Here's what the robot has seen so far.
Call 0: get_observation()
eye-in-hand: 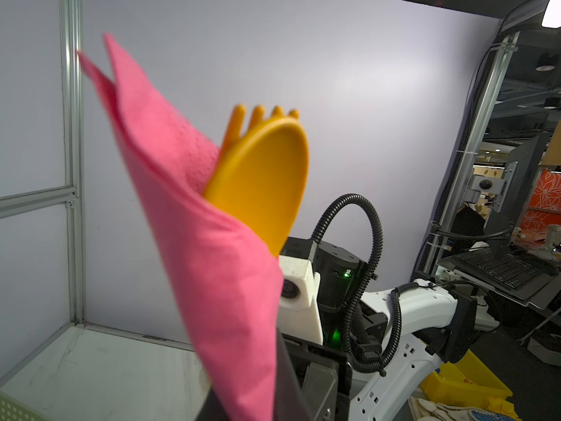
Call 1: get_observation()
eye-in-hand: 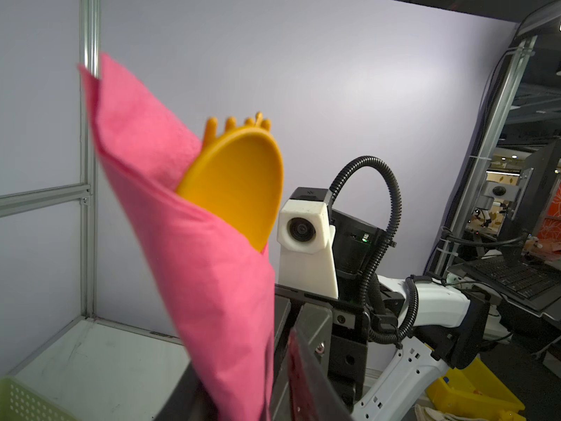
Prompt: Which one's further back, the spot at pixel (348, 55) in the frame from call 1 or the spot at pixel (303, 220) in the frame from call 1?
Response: the spot at pixel (348, 55) in the frame from call 1

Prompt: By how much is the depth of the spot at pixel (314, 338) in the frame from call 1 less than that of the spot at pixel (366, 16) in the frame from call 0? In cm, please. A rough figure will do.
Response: 41 centimetres

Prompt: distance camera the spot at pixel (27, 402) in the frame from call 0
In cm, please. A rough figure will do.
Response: 46 centimetres

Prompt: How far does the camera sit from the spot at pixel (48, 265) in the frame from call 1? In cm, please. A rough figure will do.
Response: 56 centimetres

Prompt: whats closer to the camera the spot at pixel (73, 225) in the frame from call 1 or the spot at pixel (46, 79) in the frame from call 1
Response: the spot at pixel (46, 79) in the frame from call 1

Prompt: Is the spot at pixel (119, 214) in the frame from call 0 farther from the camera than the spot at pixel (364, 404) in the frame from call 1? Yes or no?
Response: yes

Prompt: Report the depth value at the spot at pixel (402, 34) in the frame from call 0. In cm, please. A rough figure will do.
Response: 59 centimetres

